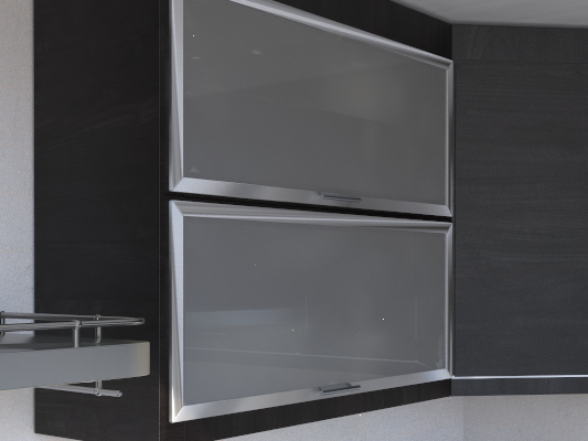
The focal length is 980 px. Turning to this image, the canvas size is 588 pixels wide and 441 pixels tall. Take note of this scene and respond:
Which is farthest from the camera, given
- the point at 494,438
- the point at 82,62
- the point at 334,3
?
the point at 494,438

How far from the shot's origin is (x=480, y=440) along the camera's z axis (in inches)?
118

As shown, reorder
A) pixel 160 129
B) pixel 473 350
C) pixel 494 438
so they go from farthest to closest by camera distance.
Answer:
1. pixel 494 438
2. pixel 473 350
3. pixel 160 129

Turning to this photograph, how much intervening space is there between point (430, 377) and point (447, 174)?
0.49 meters

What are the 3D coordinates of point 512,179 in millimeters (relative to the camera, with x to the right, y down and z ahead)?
(535, -102, 2374)

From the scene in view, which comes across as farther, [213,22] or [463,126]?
[463,126]

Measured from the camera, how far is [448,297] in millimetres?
2324

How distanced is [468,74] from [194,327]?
3.46 ft

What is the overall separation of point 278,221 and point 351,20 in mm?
495

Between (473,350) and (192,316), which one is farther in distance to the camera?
(473,350)

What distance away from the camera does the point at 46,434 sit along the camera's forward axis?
1834mm

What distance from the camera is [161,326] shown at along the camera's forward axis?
1648mm

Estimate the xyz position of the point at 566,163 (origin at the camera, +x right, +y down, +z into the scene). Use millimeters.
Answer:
(673, -141, 2387)

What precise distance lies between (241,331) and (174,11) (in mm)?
573

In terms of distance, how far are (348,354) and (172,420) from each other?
0.49 m

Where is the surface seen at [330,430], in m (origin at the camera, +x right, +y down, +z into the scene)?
(0.10, 0.55, 2.54)

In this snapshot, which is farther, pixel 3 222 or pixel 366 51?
pixel 366 51

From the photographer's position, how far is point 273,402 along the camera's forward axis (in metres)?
1.84

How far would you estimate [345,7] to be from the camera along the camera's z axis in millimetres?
2067

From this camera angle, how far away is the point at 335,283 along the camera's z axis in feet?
6.57

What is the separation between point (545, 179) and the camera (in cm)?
238

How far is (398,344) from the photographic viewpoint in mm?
2167

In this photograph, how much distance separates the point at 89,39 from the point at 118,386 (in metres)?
0.62
